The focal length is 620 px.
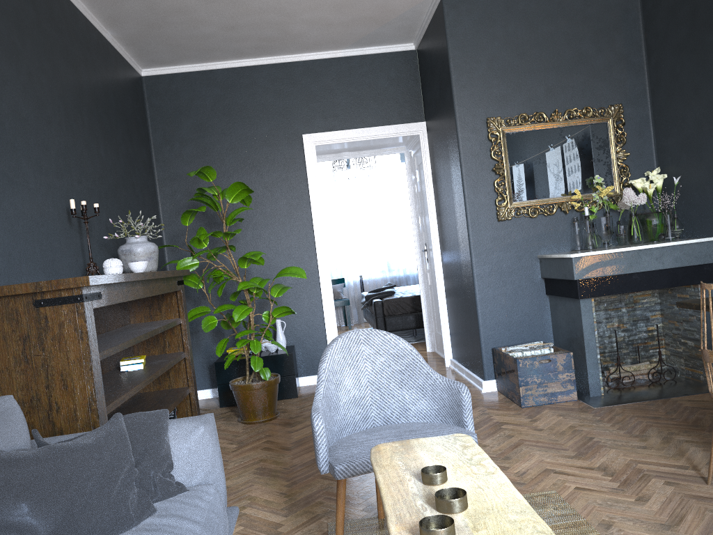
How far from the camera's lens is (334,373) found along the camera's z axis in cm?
250

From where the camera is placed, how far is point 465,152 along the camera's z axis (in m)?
4.59

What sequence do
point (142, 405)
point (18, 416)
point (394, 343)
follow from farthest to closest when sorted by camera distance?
point (142, 405)
point (394, 343)
point (18, 416)

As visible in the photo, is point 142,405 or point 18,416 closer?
point 18,416

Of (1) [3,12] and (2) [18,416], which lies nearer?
(2) [18,416]

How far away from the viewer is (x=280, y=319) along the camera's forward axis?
18.6 ft

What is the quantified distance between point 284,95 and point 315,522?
4.04m

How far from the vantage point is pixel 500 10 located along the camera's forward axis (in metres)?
4.58

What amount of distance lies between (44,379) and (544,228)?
11.6 ft

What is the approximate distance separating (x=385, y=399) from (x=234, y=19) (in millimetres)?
3363

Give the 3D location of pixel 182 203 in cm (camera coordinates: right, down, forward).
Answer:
(-157, -67, 558)

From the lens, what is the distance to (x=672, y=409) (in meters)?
3.67

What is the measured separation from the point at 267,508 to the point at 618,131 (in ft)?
12.0

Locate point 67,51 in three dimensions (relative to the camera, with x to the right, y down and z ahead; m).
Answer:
(-1.76, -1.37, 3.75)

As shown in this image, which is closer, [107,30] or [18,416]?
[18,416]

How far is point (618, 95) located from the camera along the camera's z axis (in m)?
4.66

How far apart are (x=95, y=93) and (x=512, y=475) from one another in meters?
3.57

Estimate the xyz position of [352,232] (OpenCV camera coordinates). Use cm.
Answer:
(-6, -75, 1025)

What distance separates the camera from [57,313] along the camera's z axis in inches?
95.1

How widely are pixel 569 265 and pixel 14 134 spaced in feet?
10.9

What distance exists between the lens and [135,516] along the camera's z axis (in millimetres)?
1785

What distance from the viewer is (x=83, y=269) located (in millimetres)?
3586

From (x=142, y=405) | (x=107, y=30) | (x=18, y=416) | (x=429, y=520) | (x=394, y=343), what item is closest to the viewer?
(x=429, y=520)
